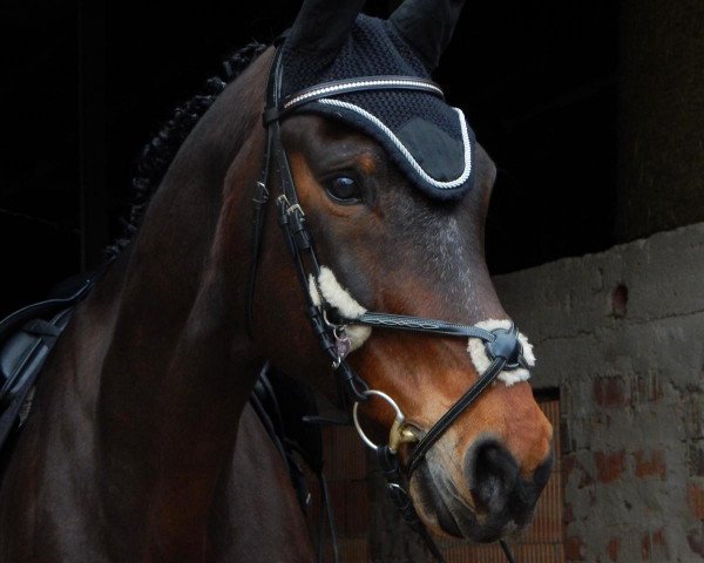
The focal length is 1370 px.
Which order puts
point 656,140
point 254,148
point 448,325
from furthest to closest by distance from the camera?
1. point 656,140
2. point 254,148
3. point 448,325

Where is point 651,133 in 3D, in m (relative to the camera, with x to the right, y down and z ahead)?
(1.07, -0.53, 4.87)

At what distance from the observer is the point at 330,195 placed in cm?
241

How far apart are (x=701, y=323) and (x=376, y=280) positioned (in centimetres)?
218

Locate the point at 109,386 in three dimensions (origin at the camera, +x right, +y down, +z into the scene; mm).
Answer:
(-513, 222, 2902)

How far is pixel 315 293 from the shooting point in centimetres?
240

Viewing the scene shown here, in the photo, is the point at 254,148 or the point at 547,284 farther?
the point at 547,284

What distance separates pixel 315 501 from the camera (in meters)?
6.09

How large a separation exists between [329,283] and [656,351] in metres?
2.32

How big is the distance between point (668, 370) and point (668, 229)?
0.62 metres

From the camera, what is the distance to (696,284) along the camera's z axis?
4277mm

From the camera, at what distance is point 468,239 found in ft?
7.61

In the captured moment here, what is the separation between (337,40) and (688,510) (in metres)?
2.30

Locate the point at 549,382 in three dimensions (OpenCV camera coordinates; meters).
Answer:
(0.72, 0.37, 5.00)

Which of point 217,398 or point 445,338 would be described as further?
point 217,398

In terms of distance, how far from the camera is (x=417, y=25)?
2.67 metres

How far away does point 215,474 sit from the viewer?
9.12 ft

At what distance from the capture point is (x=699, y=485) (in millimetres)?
4164

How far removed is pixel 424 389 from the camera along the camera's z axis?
2242mm

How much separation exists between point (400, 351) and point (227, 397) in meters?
0.56

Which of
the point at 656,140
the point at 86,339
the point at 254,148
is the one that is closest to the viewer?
the point at 254,148

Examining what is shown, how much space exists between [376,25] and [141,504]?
1.08m

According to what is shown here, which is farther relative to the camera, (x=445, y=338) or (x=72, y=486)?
(x=72, y=486)
